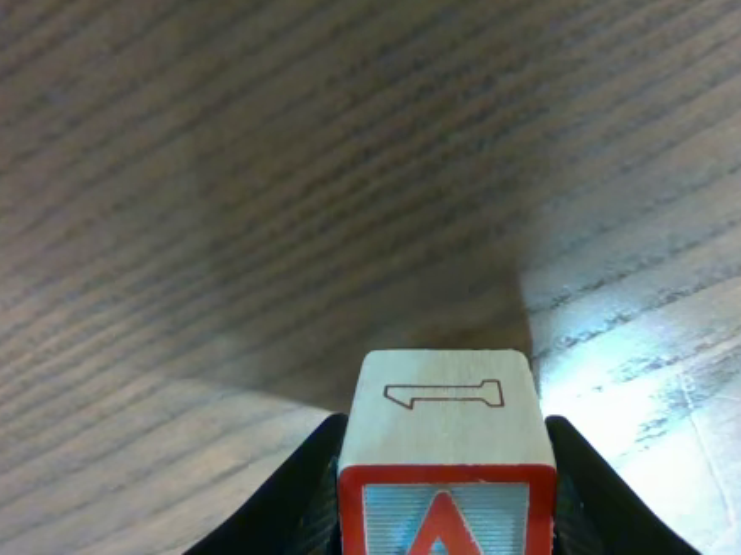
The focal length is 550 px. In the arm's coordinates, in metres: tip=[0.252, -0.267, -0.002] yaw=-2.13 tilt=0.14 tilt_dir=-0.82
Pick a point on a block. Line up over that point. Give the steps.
Block: pixel (447, 412)
Where the gripper would land: (436, 445)
Error right in the image ≈ 0.001 m
Error up in the image ≈ 0.013 m
Image right, in the arm's axes = (cos(yaw), sin(yaw)) = (cos(-2.13), sin(-2.13)) = (-0.531, -0.848)
Image up, in the arm's axes = (-sin(yaw), cos(yaw)) = (0.848, -0.531)
Move = error right × image right + error up × image up = 0.001 × (-0.531, -0.848) + 0.013 × (0.848, -0.531) = (0.010, -0.008) m
Target = tip + move = (0.252, -0.267) + (0.010, -0.008) = (0.262, -0.275) m
Length of the move = √(0.010² + (-0.008)²) = 0.013 m
Already lined up (within 0.02 m)? 0.013 < 0.02, so yes
